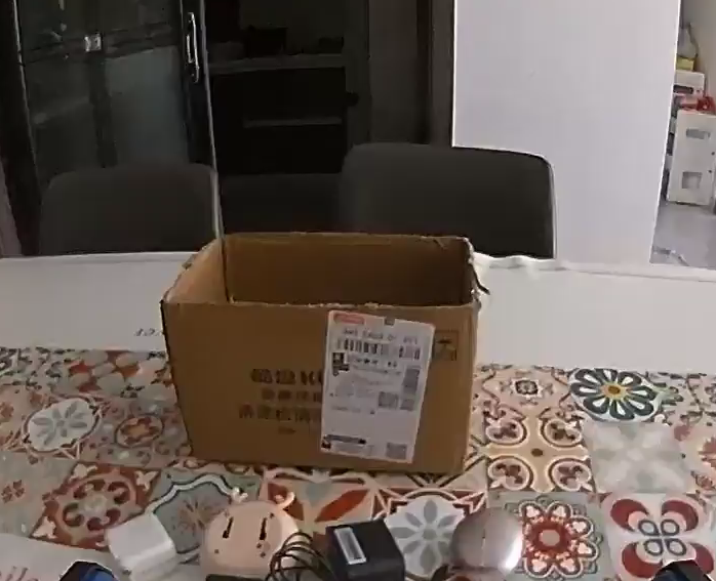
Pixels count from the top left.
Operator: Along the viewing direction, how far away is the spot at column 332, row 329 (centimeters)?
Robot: approximately 44.8 cm
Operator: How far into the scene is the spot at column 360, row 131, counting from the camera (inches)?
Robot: approximately 76.7 in
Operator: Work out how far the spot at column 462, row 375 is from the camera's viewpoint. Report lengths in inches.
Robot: approximately 17.9 in
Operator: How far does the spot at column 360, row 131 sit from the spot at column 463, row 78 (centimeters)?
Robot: approximately 44.3 cm
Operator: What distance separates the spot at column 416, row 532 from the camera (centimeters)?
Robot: approximately 44.4 cm
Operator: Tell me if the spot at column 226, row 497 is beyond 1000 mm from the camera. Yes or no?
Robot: no
